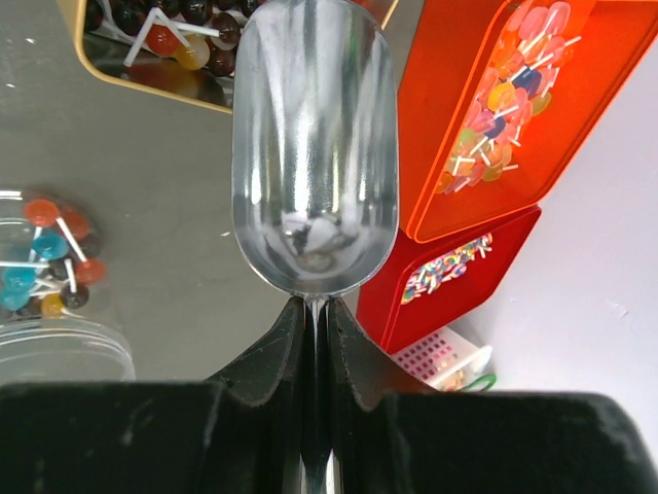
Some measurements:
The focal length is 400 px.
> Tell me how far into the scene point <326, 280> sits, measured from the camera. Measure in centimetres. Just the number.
12.8
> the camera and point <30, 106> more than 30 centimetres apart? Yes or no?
No
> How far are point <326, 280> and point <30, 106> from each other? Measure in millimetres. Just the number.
157
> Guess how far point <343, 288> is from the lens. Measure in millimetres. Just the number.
128
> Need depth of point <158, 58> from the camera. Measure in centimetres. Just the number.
17.8
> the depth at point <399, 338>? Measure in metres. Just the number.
0.504
